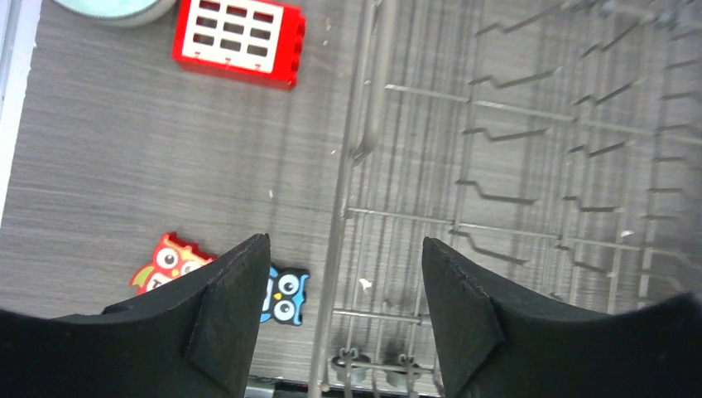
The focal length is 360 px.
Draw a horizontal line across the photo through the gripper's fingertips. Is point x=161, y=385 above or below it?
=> In the photo, point x=161, y=385 is below the gripper's fingertips.
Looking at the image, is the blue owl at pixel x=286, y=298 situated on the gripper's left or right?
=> Left, judging by the image.
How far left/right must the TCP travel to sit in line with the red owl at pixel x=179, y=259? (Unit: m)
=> Close to 0.14 meters to the left.
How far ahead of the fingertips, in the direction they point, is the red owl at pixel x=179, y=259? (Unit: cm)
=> 7 centimeters ahead.
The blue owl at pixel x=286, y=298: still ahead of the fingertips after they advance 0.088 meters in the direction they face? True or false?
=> false
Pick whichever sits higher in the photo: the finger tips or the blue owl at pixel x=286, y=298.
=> In the photo, the finger tips appear higher than the blue owl at pixel x=286, y=298.
